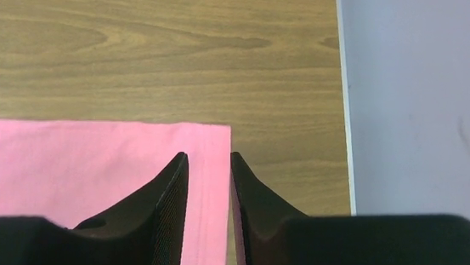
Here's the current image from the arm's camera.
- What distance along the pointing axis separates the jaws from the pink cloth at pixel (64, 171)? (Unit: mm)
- 40 mm
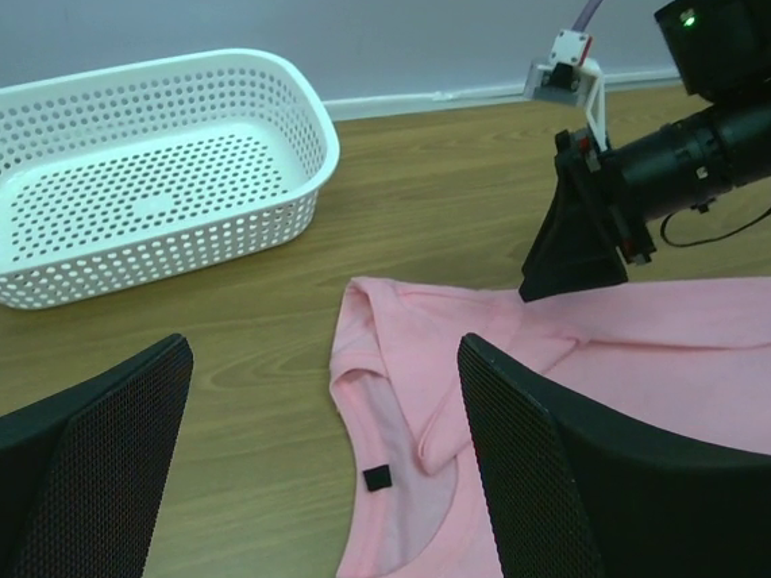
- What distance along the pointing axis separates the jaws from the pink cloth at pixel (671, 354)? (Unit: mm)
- 155 mm
